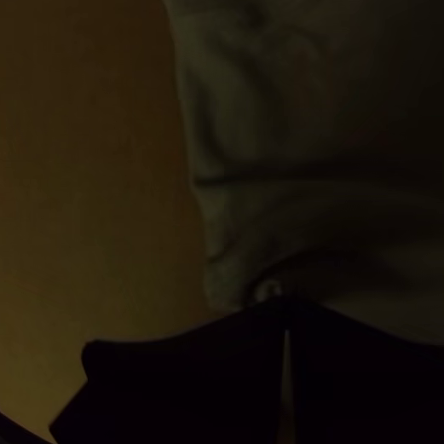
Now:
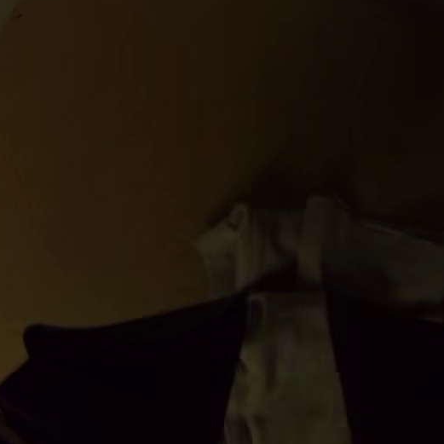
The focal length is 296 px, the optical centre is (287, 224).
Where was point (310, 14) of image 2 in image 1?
out of view
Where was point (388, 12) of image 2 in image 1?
out of view
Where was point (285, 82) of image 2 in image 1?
out of view
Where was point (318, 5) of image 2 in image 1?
out of view
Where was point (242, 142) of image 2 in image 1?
out of view
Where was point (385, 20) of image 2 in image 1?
out of view
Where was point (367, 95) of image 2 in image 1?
out of view
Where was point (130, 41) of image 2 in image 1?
out of view
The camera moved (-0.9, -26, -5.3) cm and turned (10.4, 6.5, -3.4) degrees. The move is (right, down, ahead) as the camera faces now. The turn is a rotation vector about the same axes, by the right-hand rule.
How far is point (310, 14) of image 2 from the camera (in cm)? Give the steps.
Match in image 1: out of view, so can't triangulate
Depth ~ 21.9 cm
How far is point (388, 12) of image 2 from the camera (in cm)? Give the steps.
Match in image 1: out of view, so can't triangulate
Depth ~ 23.5 cm
